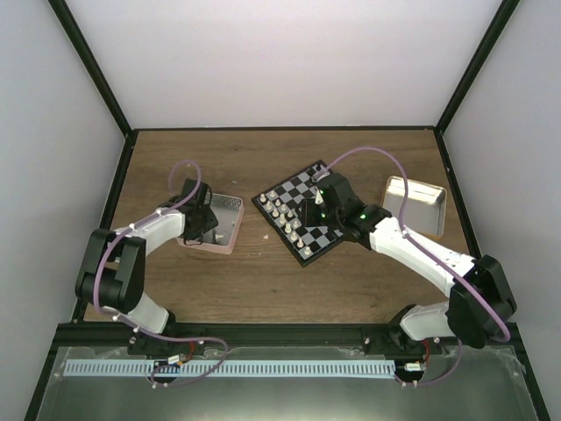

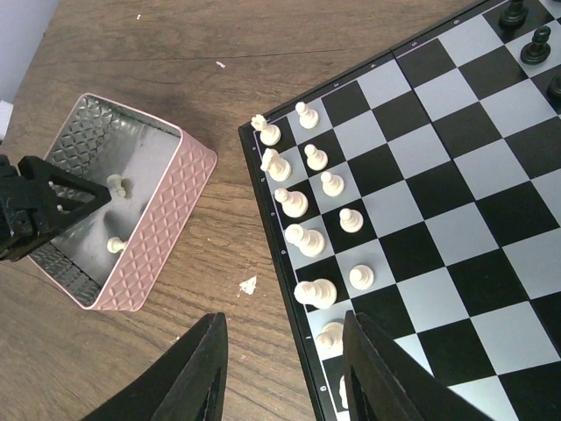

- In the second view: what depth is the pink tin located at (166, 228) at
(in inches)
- 12.0 in
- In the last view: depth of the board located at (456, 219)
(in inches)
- 8.5 in
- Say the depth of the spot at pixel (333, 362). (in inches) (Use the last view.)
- 8.7 in
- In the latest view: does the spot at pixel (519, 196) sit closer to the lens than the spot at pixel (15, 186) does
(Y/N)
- Y
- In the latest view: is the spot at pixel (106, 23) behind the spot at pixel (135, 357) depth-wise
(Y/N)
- Y
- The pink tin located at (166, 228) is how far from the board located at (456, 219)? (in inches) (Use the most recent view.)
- 9.1 in
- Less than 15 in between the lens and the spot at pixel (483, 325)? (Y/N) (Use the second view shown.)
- Y
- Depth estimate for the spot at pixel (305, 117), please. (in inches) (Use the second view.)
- 10.6 in
